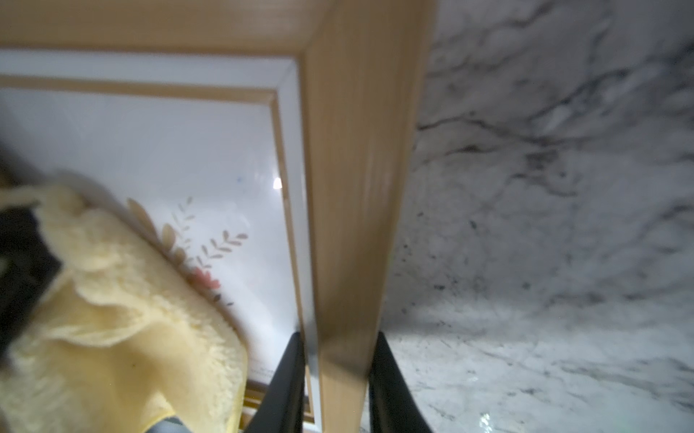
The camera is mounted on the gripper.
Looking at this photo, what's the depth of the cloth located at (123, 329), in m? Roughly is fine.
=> Looks like 0.08m.
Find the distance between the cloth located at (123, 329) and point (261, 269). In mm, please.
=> Just about 49mm.
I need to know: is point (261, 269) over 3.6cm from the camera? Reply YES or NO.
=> YES
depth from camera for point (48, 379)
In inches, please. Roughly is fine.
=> Depth: 3in.
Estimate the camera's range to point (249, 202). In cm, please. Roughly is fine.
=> It's about 6cm away.
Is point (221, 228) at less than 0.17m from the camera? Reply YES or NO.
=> YES
